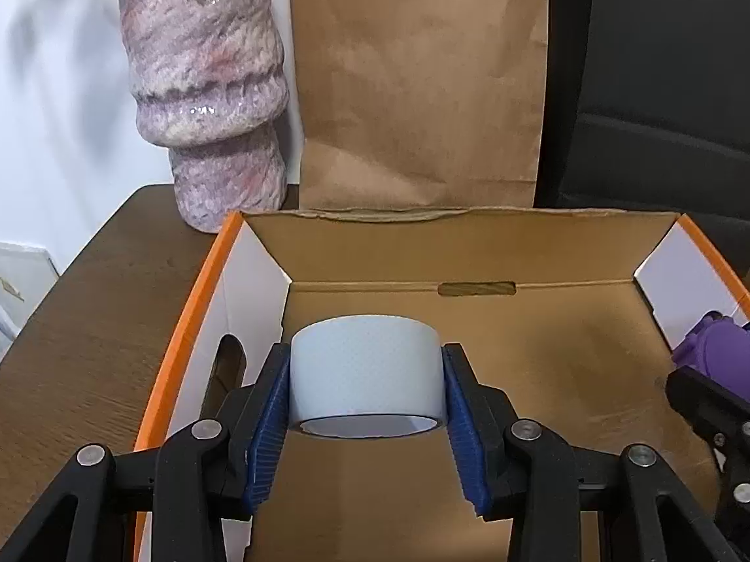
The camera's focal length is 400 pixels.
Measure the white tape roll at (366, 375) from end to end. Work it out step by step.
Real size ≈ 3.9 cm
Edges: (290, 376), (443, 376)
Apparent size = 443 - 290 = 153 px
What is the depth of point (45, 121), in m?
0.405
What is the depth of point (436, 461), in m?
0.184
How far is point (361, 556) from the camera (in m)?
0.145
